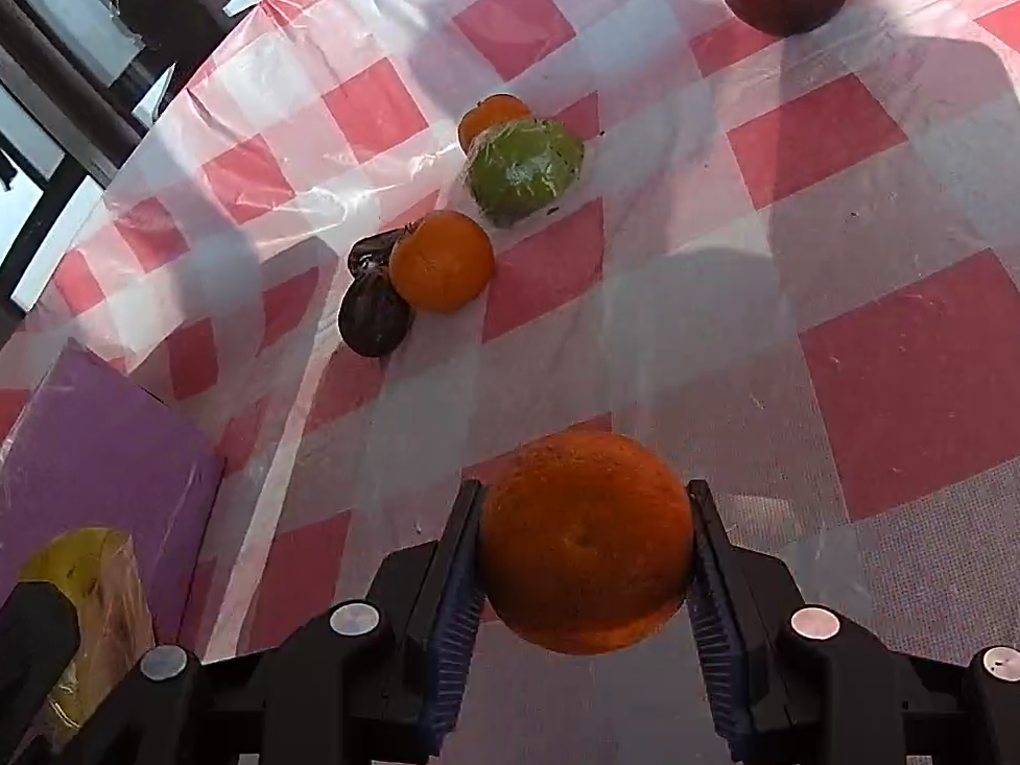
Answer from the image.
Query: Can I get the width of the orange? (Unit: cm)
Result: 3.4 cm
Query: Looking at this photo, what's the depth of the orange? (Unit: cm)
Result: 9.5 cm
